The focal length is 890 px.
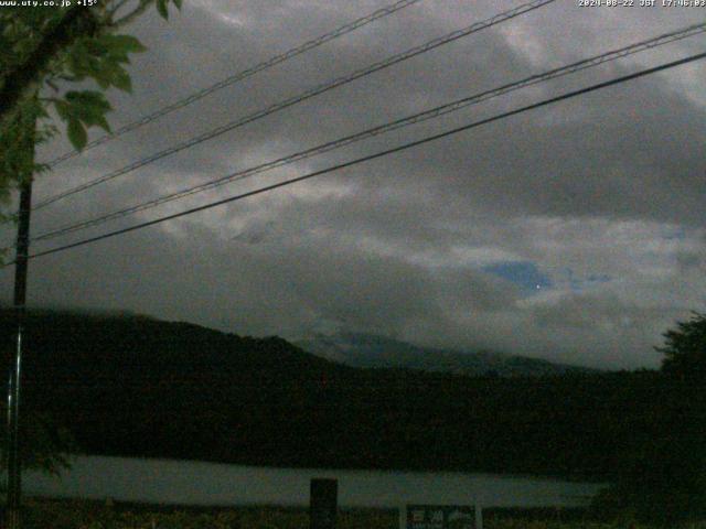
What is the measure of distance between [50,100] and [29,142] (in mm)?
2905

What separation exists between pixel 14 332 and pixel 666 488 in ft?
37.6

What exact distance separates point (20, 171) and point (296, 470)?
86.7 feet

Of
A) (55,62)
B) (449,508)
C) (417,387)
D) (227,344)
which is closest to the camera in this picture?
(55,62)

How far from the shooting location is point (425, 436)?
2966 cm

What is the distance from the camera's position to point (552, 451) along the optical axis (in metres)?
23.7

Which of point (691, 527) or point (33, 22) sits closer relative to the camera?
point (33, 22)

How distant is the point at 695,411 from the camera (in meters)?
13.8

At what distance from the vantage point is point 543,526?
1560 cm

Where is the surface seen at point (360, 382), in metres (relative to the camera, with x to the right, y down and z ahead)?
(0.28, 4.63, 34.88)

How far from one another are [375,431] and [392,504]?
8.99 meters

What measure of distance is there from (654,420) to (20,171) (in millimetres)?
11967

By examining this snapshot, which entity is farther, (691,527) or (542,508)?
(542,508)

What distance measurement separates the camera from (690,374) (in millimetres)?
14578

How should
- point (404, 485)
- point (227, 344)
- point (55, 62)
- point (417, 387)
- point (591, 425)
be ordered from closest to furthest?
point (55, 62)
point (591, 425)
point (404, 485)
point (417, 387)
point (227, 344)

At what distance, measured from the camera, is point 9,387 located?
15.4m

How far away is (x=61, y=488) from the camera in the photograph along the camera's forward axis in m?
25.9

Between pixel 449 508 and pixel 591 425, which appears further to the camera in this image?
pixel 591 425

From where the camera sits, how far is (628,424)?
48.8 ft

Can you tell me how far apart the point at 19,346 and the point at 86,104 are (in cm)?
1407

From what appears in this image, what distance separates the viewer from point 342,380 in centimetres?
3669

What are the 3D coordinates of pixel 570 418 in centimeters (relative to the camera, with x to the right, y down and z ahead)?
(532, 375, 2180)

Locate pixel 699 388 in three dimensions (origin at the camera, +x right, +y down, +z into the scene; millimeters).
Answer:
(5519, 1974, 14211)
